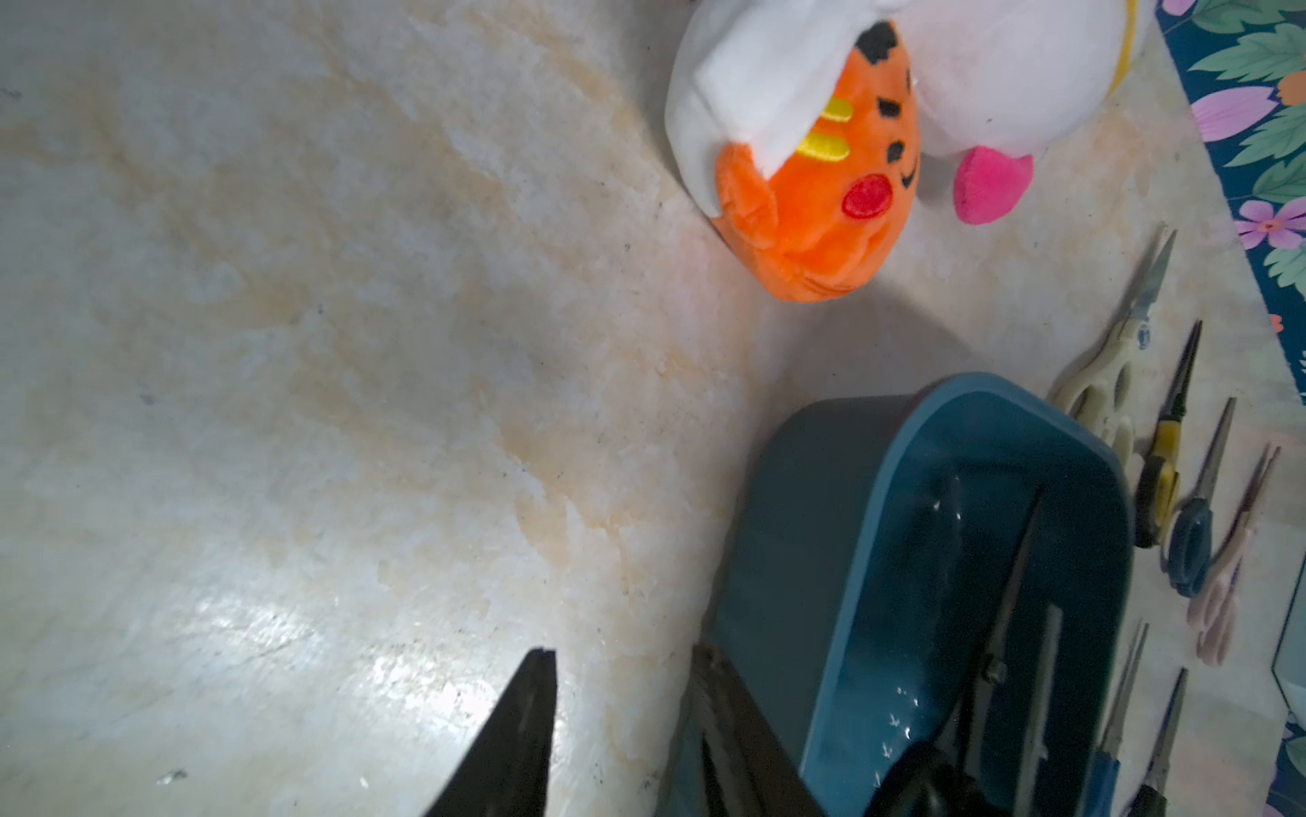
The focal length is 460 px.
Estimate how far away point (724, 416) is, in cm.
18.1
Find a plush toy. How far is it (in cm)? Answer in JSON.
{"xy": [791, 106], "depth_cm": 11.4}
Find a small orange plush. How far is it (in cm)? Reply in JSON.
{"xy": [813, 222], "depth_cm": 12.9}
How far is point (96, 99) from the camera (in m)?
0.106
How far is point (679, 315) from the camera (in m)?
0.170
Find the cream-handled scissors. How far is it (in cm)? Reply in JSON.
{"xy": [1090, 398], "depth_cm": 28.6}
